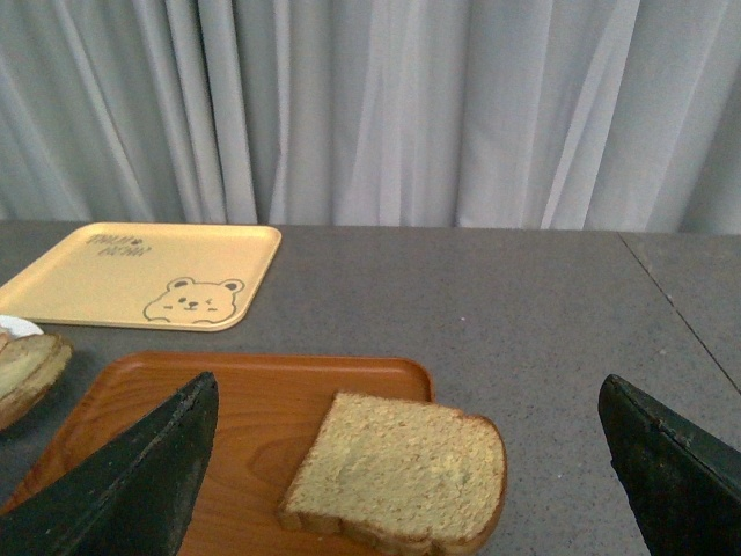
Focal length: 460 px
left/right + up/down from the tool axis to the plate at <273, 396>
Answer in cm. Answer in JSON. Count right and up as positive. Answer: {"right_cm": -9.8, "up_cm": -23.2}
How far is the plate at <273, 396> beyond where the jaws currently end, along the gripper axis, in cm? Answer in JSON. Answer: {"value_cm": 23.8}
